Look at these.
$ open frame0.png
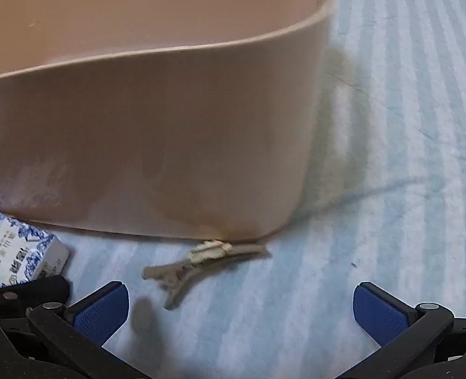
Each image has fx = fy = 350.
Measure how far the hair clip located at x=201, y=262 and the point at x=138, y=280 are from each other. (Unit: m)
0.035
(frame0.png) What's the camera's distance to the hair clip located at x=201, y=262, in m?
0.160
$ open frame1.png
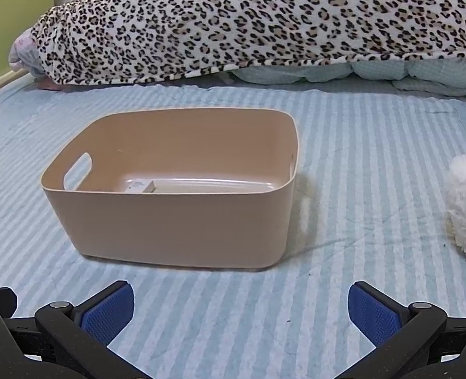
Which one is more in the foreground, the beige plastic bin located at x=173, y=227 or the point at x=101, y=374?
point at x=101, y=374
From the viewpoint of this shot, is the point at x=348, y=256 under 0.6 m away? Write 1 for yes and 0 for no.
1
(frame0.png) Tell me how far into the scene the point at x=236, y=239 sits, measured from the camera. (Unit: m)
0.167
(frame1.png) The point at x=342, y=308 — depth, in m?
0.332
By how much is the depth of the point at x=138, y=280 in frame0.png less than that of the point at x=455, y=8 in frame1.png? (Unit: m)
0.431
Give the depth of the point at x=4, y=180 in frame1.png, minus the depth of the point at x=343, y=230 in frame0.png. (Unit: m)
0.424
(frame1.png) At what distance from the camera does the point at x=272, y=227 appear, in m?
0.349
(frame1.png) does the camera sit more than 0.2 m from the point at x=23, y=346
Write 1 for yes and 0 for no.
0
